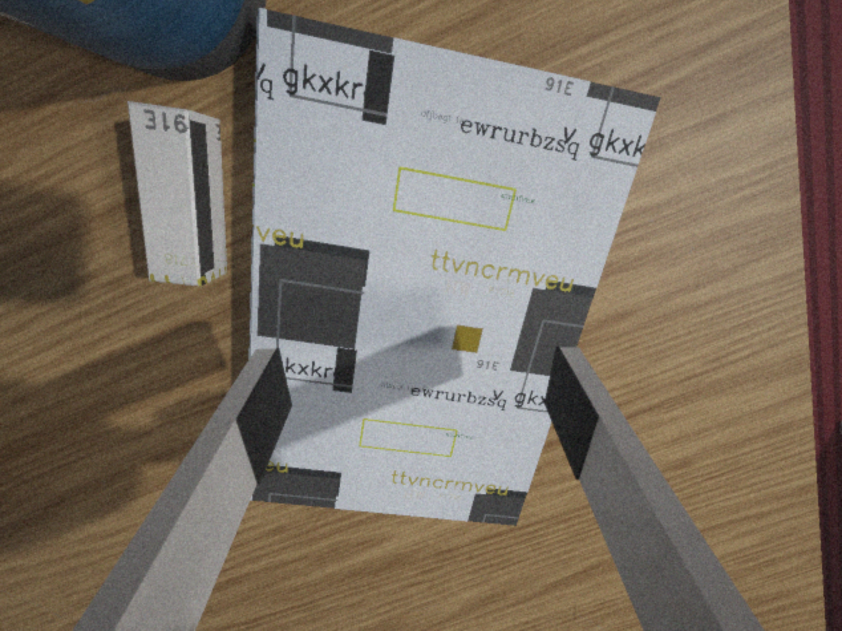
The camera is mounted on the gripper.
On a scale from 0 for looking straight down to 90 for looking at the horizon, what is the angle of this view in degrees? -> 20
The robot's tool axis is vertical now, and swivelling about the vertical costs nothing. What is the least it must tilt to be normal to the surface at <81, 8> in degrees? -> 90
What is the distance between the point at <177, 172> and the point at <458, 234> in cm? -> 9.4
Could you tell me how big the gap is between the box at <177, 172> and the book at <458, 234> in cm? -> 1.5
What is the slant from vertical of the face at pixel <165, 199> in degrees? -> 90
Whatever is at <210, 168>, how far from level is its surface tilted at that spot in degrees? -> 90
